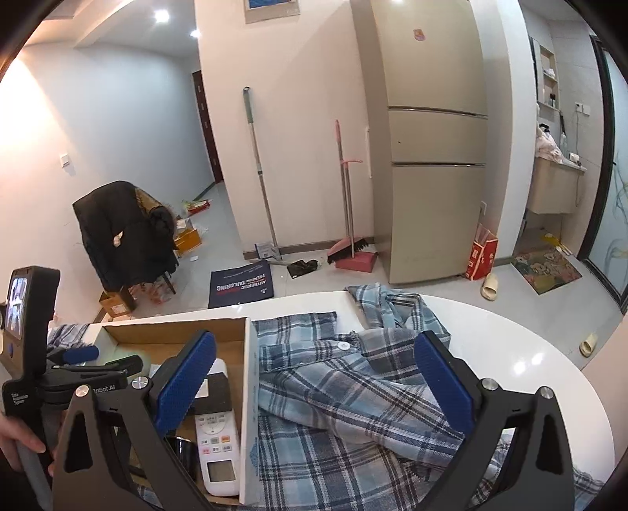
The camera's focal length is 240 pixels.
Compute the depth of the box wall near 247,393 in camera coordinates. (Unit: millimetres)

173 mm

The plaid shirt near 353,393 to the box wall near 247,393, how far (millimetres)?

87 mm

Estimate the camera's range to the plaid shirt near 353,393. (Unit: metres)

0.175 m

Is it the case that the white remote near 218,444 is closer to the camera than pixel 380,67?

yes

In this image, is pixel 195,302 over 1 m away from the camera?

yes

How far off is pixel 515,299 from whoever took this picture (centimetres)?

107.9 cm

